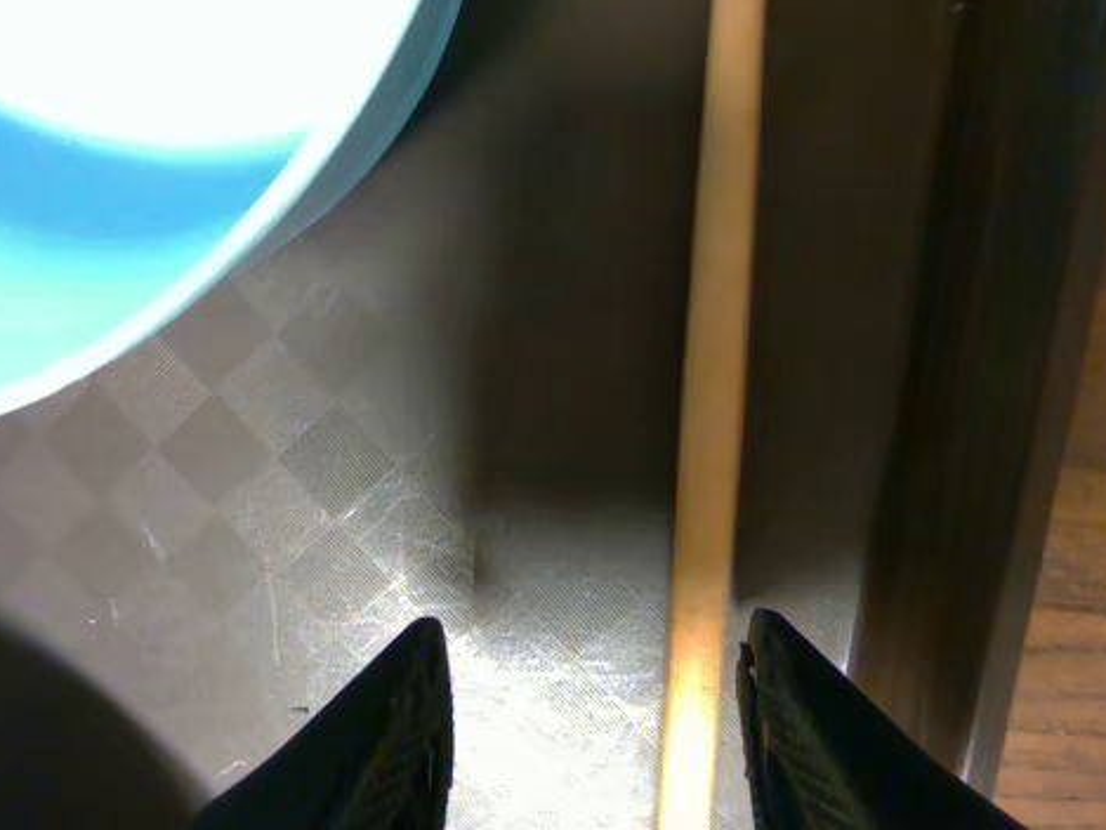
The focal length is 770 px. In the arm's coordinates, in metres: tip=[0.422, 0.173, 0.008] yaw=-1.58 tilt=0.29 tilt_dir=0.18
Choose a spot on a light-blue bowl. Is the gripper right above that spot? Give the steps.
Light-blue bowl: at (36, 239)
Where the gripper would land: (588, 629)
Error right in the image ≈ -0.069 m
Error up in the image ≈ 0.054 m
Image right, in the arm's axes = (cos(yaw), sin(yaw)) = (cos(-1.58), sin(-1.58)) = (-0.009, -1.000)
Image up, in the arm's axes = (-sin(yaw), cos(yaw)) = (1.000, -0.009)
Move = error right × image right + error up × image up = -0.069 × (-0.009, -1.000) + 0.054 × (1.000, -0.009) = (0.055, 0.069) m
New position = tip + move = (0.422, 0.173) + (0.055, 0.069) = (0.477, 0.242) m
Length of the move = √(0.055² + 0.069²) = 0.088 m
Lined up (within 0.02 m)? 0.088 ≥ 0.02, so no
